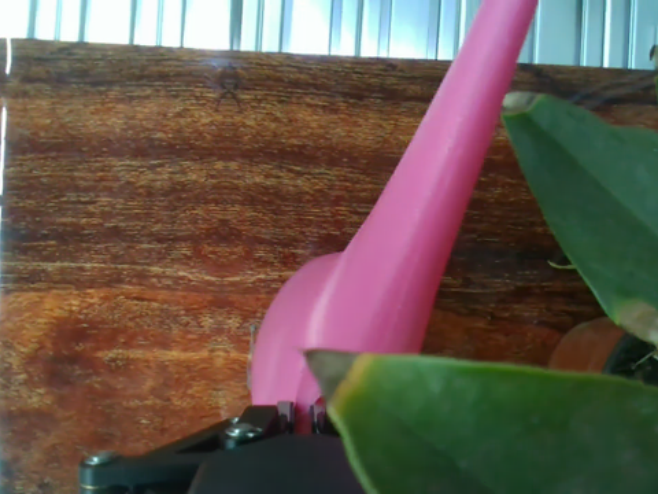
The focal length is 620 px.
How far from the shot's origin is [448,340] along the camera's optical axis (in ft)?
1.65

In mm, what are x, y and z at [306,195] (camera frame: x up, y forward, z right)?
(41, 496, -18)

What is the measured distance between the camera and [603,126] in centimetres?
25.3

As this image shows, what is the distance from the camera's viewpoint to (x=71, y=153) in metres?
0.48

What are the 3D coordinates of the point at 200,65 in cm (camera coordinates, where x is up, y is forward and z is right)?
(14.5, 49.2, -10.3)

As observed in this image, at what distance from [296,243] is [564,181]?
27.1cm

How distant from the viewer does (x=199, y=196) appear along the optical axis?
1.609ft

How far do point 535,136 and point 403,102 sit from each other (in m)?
0.25

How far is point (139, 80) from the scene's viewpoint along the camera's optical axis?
0.49 metres

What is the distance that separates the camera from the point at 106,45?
19.19 inches

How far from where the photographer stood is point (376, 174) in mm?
500

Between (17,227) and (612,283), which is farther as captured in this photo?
(17,227)

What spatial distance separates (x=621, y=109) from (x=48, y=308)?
487mm

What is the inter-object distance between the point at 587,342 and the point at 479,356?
8.2cm

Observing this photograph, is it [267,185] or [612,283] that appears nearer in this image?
[612,283]

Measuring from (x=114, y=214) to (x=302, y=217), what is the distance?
14.9 cm

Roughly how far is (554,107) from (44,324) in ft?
1.32

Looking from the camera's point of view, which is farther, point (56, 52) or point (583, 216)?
point (56, 52)

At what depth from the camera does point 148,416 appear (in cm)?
48.5

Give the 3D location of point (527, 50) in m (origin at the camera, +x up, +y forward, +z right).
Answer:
(0.161, 0.513, 0.162)

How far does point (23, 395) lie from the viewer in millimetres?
479
